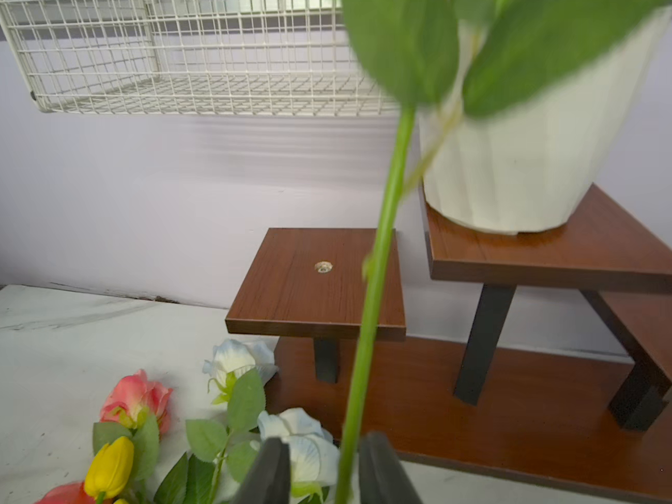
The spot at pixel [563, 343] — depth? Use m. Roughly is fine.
0.45 m
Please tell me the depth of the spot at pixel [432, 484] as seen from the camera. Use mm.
338 mm
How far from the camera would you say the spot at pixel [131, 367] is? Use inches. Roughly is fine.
18 in
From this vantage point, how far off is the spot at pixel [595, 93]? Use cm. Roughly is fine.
19 cm
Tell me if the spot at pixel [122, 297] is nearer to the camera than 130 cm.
yes
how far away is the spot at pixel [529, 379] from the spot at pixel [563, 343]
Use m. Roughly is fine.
0.08 m
